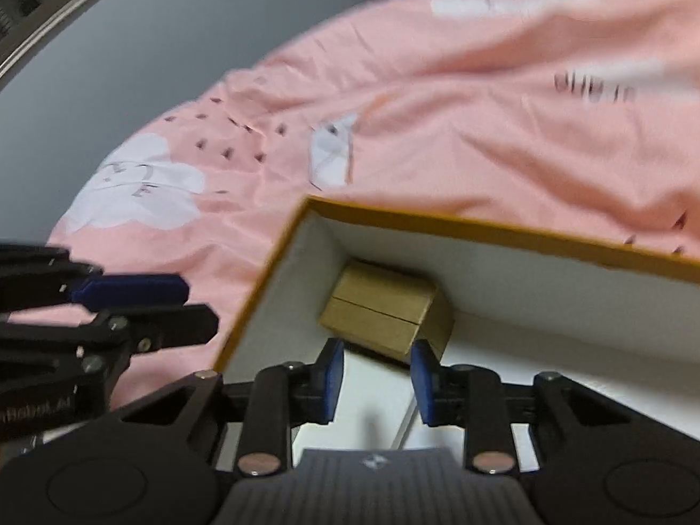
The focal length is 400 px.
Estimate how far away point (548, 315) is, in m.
0.194
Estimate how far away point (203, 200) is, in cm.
36.7
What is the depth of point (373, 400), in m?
0.222
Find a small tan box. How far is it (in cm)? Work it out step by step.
Pixel: (379, 309)
Endpoints: (375, 351), (405, 274)
Size in pixels = √((405 - 375)² + (351 - 274)²) = 83 px
Physical size ≈ 4.6 cm
Distance from the camera = focal length · physical size / size in pixels = 400 · 4.6 / 83 = 22.2 cm
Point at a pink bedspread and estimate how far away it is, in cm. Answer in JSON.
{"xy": [572, 80], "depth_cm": 31.9}
